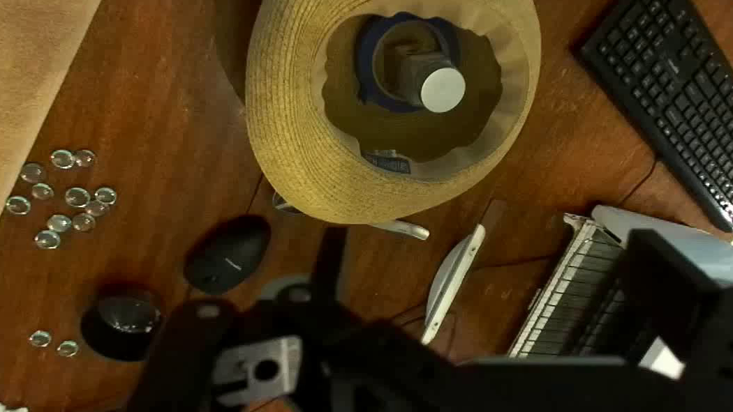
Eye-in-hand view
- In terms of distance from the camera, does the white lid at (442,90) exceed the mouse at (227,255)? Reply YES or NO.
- NO
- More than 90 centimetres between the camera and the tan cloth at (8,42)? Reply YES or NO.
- NO
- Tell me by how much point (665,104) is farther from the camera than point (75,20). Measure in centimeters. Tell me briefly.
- Around 19.9 centimetres, I think.
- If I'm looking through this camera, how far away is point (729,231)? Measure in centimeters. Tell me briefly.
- I'd estimate 80.7 centimetres.
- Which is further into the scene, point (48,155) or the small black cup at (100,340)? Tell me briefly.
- It's the small black cup at (100,340).
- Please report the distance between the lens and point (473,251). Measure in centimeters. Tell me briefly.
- I'd estimate 66.6 centimetres.
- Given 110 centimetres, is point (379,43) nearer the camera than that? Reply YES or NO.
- YES
